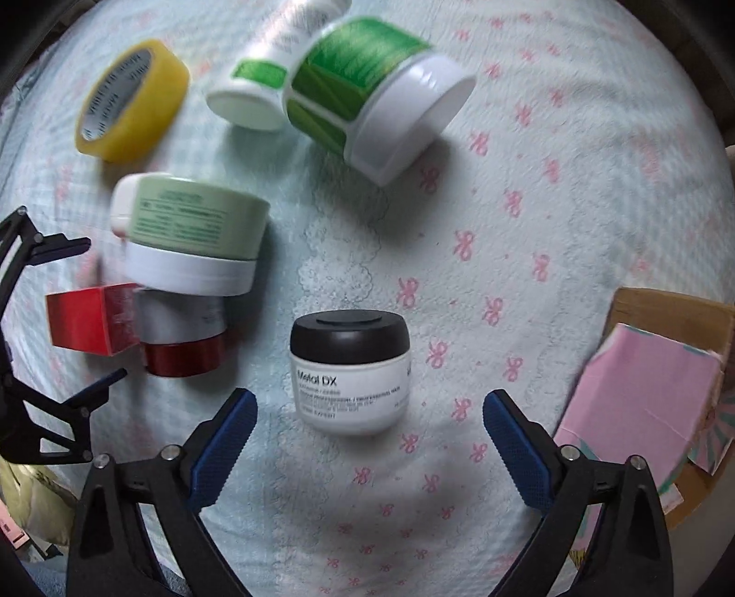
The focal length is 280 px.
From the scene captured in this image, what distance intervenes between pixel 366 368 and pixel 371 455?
0.075 m

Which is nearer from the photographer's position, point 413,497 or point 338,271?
point 338,271

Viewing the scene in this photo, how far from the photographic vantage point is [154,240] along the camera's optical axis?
84 mm

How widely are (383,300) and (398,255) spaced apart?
2.4 cm

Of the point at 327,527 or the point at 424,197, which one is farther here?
the point at 327,527

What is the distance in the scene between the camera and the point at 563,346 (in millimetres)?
143

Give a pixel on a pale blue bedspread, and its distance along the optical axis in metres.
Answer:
[528, 138], 0.124 metres

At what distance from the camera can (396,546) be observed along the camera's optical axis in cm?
16.7

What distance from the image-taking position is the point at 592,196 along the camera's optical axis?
5.02 inches

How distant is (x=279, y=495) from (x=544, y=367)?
0.635 ft

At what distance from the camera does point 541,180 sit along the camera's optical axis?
0.420 ft

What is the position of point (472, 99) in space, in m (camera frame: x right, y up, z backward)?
(0.059, 0.122, -0.121)

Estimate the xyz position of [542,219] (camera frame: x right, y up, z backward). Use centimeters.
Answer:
(9.7, 5.1, -13.2)

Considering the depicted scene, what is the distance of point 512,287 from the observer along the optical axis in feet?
0.454

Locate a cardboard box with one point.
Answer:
(657, 395)

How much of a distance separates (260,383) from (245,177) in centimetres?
11.4

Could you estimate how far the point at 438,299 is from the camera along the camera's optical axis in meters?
0.140

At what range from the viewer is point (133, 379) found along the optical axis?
14.9 cm
